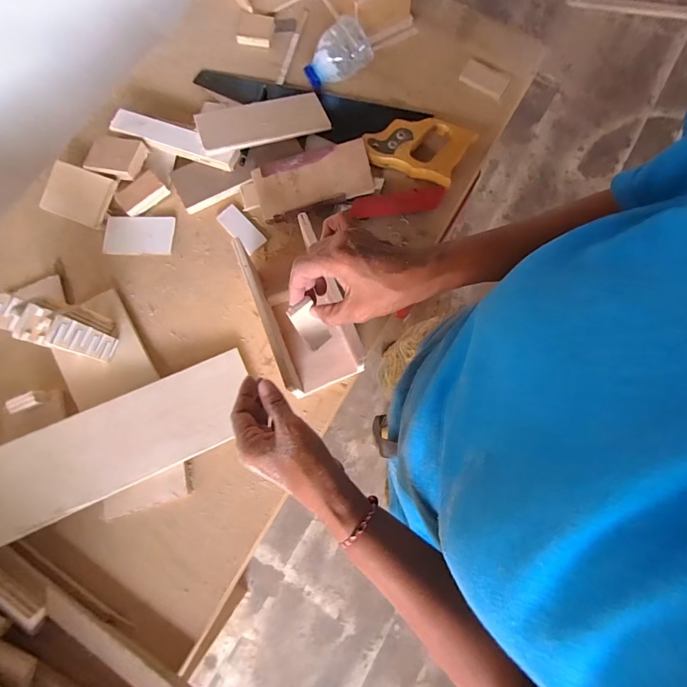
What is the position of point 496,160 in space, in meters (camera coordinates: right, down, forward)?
(0.561, -0.670, 1.381)

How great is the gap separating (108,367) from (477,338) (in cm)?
43.1

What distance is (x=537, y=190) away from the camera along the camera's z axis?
1349mm

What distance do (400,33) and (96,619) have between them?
0.826m

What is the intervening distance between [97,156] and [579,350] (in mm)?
599

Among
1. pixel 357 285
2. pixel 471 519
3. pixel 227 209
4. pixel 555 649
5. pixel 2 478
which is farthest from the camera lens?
pixel 227 209

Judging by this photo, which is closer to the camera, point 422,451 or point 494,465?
point 494,465

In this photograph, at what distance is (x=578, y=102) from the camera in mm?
1422

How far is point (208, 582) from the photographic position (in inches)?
16.28

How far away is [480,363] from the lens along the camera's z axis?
0.246 metres

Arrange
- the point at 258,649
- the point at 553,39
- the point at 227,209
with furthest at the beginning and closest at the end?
1. the point at 553,39
2. the point at 258,649
3. the point at 227,209

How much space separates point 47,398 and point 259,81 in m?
0.512

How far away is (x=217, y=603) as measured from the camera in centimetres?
40.6

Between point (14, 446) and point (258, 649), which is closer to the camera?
point (14, 446)

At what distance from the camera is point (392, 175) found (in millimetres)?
515

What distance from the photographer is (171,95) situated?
55.3 cm

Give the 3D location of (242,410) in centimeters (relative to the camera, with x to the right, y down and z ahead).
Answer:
(-8.9, 5.9, 33.1)

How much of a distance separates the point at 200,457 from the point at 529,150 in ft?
4.999

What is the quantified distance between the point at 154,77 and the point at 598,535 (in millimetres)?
731

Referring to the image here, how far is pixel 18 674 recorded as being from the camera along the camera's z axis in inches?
14.31

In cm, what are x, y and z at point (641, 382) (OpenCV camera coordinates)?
(12.6, 1.6, 16.0)

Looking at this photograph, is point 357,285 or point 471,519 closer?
point 471,519

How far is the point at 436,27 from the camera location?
563 mm
